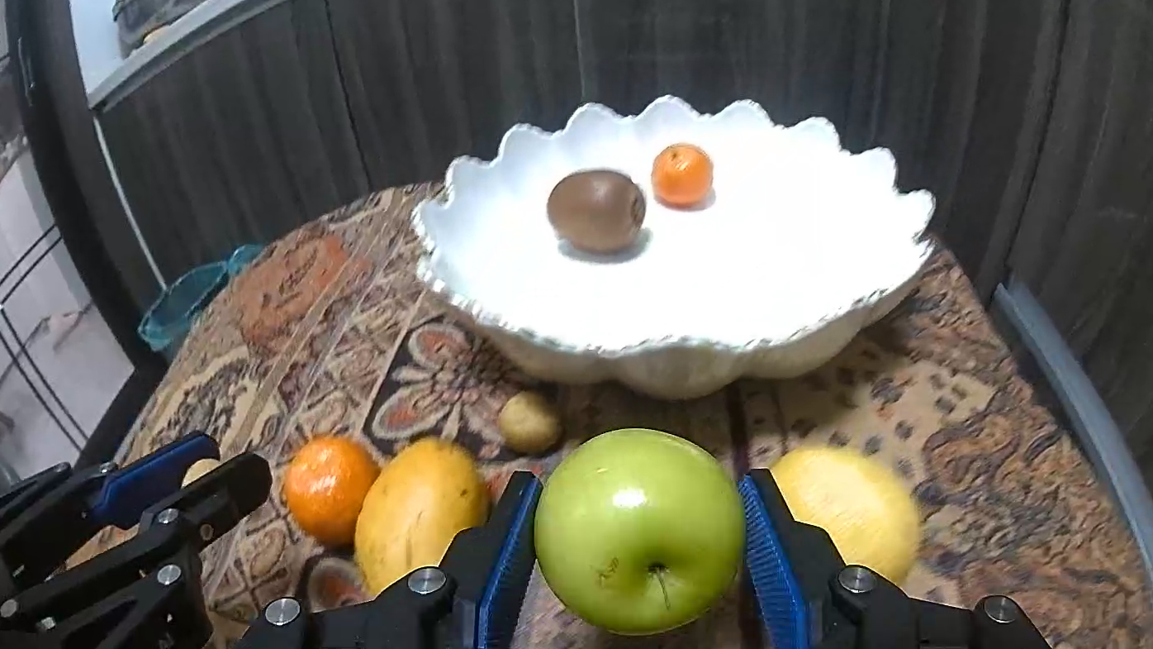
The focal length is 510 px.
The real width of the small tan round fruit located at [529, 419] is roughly 1 inch.
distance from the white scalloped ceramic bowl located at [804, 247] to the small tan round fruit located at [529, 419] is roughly 8 inches
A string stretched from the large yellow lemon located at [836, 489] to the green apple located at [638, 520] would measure 3 inches.
